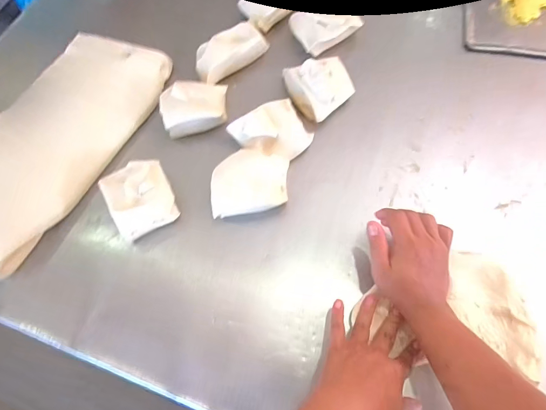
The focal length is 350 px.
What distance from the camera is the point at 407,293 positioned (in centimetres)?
40.0

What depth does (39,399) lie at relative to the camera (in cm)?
111.8

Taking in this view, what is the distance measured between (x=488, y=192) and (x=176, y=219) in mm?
462

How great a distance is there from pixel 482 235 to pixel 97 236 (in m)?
0.554

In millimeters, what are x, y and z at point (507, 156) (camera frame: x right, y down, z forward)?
(365, -75, 544)

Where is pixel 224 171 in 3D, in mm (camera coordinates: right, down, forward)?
(-69, -48, 497)

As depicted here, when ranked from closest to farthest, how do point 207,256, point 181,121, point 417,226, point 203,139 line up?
point 417,226
point 207,256
point 181,121
point 203,139

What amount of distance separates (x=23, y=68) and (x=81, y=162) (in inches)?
13.62

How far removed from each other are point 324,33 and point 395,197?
0.331 meters

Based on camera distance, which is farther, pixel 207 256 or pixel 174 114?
pixel 174 114

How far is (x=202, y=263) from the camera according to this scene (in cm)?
49.4

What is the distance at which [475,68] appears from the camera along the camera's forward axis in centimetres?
62.9

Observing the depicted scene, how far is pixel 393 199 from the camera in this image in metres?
0.520

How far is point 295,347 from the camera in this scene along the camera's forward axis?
0.442 metres

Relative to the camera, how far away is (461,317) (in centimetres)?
43.1

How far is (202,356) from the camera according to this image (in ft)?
1.460

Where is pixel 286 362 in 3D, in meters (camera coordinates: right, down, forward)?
(0.017, 0.196, 0.434)

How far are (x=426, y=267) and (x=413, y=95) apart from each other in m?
0.332

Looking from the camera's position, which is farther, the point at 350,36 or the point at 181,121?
the point at 350,36

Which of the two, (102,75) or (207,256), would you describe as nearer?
(207,256)

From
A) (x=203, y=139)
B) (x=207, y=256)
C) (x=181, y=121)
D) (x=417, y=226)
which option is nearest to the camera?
(x=417, y=226)

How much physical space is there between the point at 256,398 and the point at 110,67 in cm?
57.1

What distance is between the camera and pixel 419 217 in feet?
1.439
